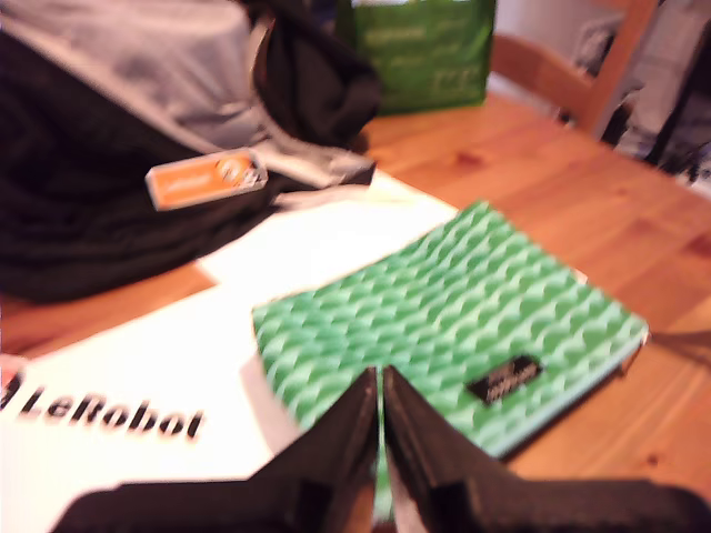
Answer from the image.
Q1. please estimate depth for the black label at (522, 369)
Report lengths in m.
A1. 0.288 m

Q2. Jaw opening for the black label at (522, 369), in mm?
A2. 15 mm

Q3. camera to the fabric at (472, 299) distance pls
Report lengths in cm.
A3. 33.5 cm

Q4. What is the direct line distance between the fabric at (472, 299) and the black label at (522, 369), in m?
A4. 0.063 m

